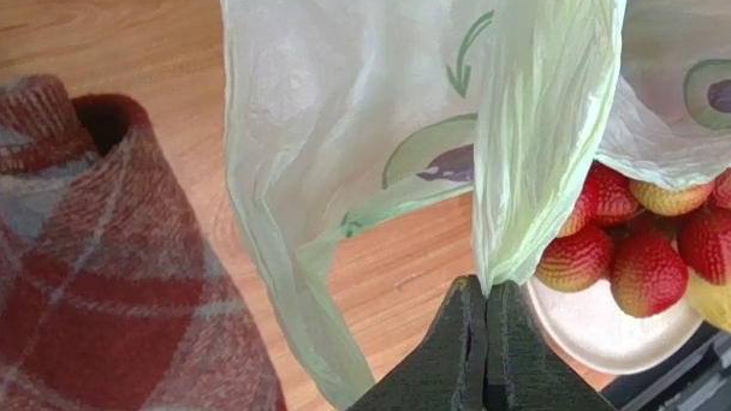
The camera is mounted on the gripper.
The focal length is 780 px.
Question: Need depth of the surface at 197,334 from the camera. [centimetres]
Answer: around 24.4 cm

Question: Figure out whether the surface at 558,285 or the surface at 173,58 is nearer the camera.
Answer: the surface at 173,58

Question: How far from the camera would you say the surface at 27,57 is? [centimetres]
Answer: around 26.4 cm

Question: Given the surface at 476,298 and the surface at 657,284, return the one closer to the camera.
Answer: the surface at 476,298

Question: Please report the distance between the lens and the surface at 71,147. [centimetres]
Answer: around 21.6 cm

